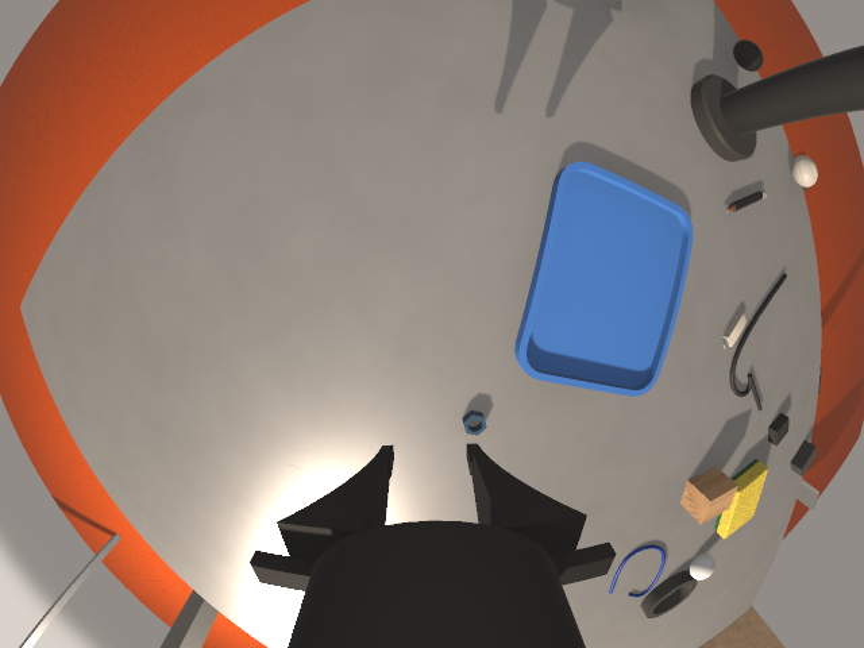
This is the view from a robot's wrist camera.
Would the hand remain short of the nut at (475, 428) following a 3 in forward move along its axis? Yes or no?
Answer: yes
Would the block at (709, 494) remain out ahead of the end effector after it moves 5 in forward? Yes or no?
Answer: no
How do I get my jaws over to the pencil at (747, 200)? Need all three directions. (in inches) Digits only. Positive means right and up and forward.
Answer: 12.3, 6.2, 3.9
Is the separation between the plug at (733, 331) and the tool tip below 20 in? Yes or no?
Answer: yes
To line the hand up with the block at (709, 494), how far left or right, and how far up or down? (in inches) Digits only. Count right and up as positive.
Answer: 11.9, -5.8
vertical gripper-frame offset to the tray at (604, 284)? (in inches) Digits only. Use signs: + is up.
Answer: 2.6
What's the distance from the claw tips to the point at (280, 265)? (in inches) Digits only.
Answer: 6.6
